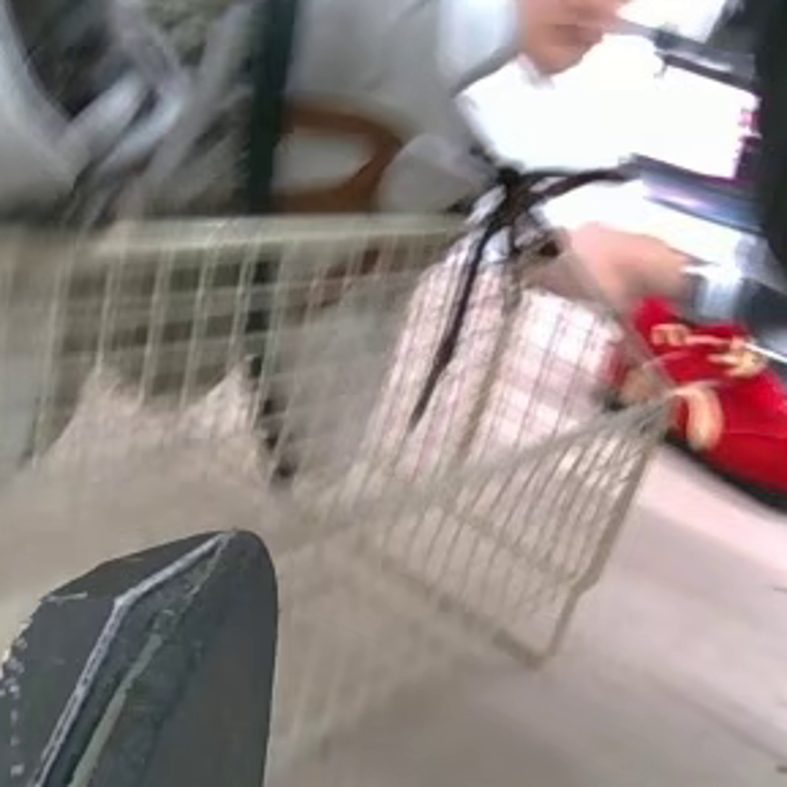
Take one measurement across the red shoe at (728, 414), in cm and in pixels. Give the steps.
Real size ≈ 7.1 cm
Edge pixels: (697, 461), (763, 362)
Size in pixels = √((763 − 697)² + (461 − 362)²) = 119 px
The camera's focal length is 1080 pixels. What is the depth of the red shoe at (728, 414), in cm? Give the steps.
Distance from the camera = focal length × real size ÷ size in pixels = 1080 × 7.1 ÷ 119 = 64.4 cm
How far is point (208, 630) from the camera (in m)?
0.077
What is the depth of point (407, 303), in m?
0.329
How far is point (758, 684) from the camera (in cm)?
42.0
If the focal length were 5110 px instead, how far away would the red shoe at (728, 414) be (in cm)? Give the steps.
Distance from the camera = focal length × real size ÷ size in pixels = 5110 × 7.1 ÷ 119 = 304.9 cm
